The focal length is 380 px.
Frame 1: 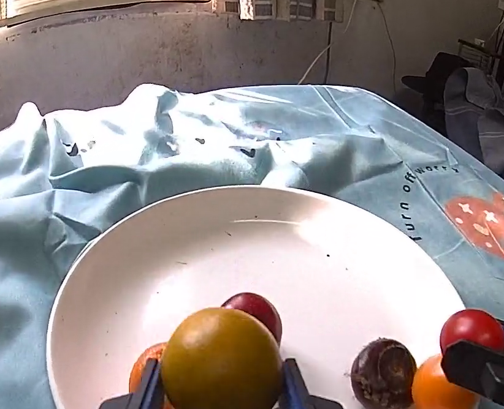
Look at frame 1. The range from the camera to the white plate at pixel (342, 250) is 28.7 cm.
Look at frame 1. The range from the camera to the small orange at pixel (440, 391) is 14.9 cm.
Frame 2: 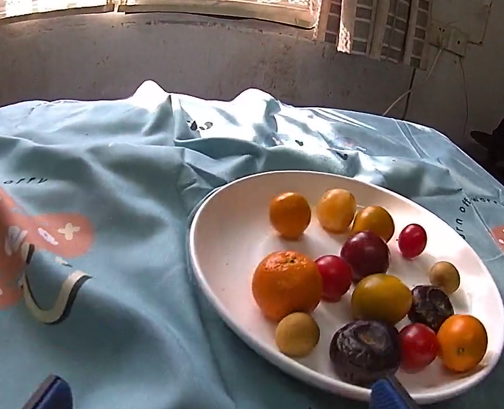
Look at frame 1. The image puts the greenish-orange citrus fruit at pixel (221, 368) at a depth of 9.6 cm.
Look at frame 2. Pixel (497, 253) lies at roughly 35.4 cm from the camera.
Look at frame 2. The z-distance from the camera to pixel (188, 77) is 102.5 cm.
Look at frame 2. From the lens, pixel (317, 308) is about 25.4 cm away.
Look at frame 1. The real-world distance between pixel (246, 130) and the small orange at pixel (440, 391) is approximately 37.9 cm.
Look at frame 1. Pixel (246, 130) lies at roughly 46.9 cm from the camera.
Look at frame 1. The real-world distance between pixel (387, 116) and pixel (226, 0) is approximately 53.3 cm.
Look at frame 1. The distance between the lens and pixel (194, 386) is 9.5 cm.
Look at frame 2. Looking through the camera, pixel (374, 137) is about 58.9 cm away.
